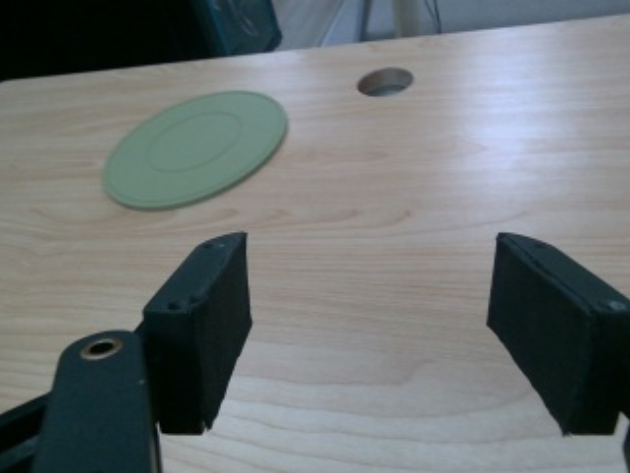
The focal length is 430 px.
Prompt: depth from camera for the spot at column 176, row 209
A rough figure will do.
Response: About 12 inches from the camera.

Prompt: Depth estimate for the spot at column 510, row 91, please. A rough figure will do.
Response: Depth: 12 inches.

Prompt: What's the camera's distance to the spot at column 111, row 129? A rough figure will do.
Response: It's about 17 inches away.

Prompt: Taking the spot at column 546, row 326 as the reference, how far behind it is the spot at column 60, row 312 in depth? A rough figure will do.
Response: About 8 inches.

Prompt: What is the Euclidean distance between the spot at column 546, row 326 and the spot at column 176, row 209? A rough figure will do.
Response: About 11 inches, straight-line.

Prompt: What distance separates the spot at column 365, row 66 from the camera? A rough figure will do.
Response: About 16 inches.

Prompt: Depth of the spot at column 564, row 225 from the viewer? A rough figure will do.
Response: Maybe 9 inches.

